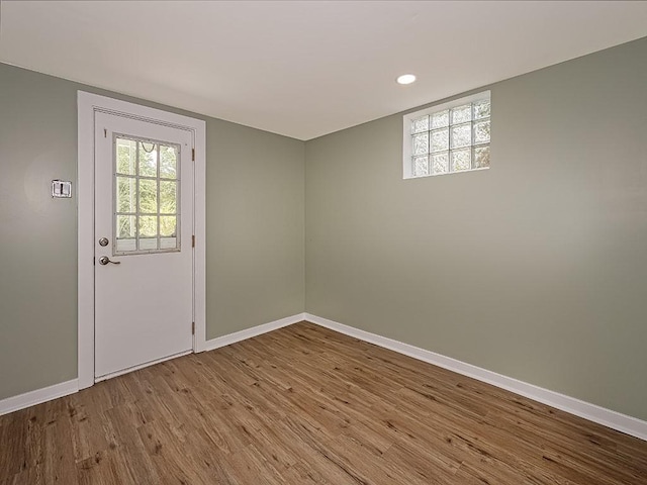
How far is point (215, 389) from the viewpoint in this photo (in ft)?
8.00

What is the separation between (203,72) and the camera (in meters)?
2.23

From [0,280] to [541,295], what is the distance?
3.88 metres

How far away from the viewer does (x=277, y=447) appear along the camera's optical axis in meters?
1.82

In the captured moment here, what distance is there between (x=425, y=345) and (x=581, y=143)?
2042 mm

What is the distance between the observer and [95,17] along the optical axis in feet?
5.39

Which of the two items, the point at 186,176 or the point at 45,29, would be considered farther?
the point at 186,176

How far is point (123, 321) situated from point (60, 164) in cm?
136

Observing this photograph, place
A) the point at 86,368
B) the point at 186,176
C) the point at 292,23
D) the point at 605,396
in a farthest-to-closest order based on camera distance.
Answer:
the point at 186,176, the point at 86,368, the point at 605,396, the point at 292,23

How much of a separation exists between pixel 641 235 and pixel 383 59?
77.8 inches

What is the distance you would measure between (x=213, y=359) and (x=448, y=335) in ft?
7.39

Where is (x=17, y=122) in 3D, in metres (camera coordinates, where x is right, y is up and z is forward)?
(-2.16, 0.85, 2.14)

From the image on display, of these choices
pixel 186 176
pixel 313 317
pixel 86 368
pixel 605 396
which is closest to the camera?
pixel 605 396

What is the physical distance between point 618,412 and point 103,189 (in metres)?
4.08

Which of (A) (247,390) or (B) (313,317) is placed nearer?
(A) (247,390)

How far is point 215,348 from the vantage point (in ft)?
10.6

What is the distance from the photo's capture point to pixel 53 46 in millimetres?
1917

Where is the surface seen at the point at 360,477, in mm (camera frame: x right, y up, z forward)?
(195, -1241, 1600)

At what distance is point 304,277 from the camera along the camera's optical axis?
418 cm

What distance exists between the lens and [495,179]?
245cm

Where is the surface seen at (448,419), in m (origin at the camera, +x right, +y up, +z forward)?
(0.85, -1.20, 2.06)

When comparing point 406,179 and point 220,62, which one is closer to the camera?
point 220,62

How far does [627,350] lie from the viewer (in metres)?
1.93
